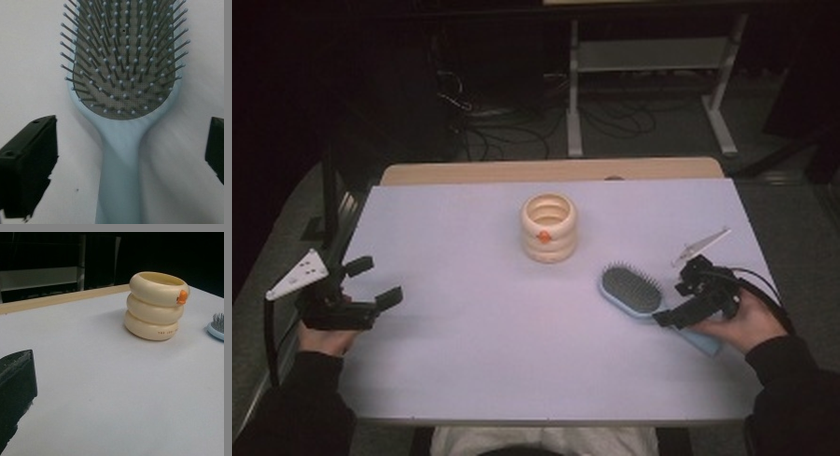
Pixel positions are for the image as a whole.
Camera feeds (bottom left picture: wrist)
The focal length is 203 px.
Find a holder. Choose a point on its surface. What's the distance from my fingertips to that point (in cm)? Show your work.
Where the fingertips would meet: at (134, 357), depth ~ 11.4 cm
Holder: at (154, 303), depth ~ 31.9 cm
Ahead = object depth - fingertip depth = 31.9 - 11.4 = 20.5 cm
Right of the fingertips ~ 5.0 cm
Down from the fingertips ~ -7.1 cm
Total distance = sqrt(ahead**2 + right**2 + down**2) = sqrt(20.5**2 + 5.0**2 + (-7.1)**2) = 22.3 cm
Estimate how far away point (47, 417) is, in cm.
20.4
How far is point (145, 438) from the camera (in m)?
0.200
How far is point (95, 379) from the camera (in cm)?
26.1
